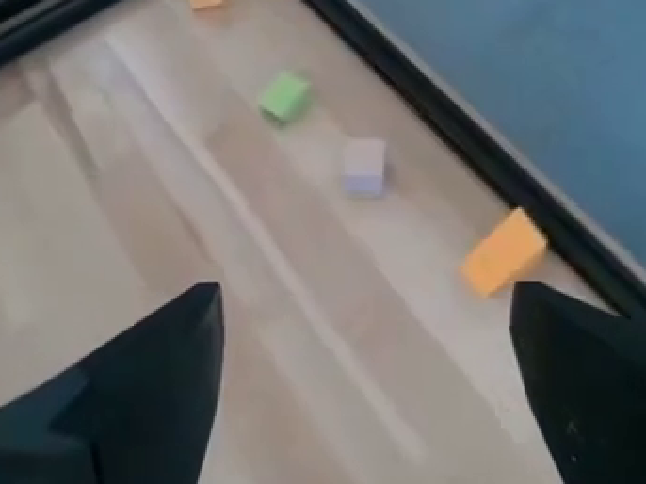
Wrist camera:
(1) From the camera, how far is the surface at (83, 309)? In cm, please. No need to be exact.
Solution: 44
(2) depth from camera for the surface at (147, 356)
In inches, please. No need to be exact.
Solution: 3
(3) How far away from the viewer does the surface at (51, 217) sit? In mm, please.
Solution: 472
